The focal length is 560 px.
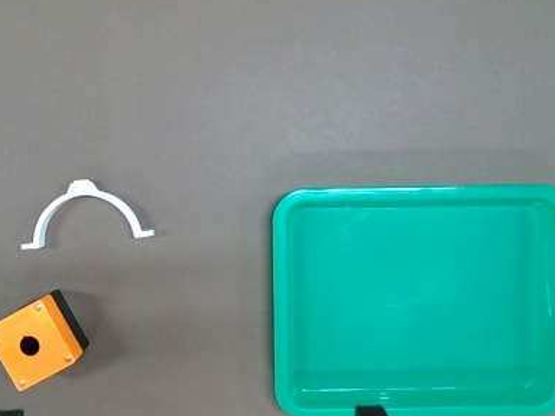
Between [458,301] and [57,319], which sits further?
[458,301]

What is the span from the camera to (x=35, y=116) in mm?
617

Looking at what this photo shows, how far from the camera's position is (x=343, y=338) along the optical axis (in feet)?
2.15

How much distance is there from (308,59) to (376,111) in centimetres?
9.6

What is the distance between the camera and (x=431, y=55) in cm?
64.2

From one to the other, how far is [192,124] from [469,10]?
0.33m

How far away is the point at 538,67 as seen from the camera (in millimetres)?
651

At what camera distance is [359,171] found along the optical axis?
64.5 centimetres

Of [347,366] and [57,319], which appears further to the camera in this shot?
[347,366]

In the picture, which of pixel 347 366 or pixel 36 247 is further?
pixel 347 366

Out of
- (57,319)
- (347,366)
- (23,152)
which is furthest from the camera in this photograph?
(347,366)

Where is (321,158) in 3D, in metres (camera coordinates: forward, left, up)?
(0.642, -0.048, 0.056)

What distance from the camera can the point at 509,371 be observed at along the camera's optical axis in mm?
670

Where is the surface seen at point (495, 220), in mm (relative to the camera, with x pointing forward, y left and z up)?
(658, -246, -14)

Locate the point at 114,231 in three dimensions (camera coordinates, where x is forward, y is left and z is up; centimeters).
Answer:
(63.1, 18.8, -2.8)

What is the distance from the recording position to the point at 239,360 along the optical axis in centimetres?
64.9

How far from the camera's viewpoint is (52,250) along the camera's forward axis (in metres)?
0.63

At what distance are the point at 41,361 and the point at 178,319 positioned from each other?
0.514ft

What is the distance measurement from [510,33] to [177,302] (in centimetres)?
48.3

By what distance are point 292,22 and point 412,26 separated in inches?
5.26

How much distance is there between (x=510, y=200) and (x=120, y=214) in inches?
17.26

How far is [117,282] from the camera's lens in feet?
2.08

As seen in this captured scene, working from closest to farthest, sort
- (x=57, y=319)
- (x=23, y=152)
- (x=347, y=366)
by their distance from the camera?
(x=57, y=319)
(x=23, y=152)
(x=347, y=366)
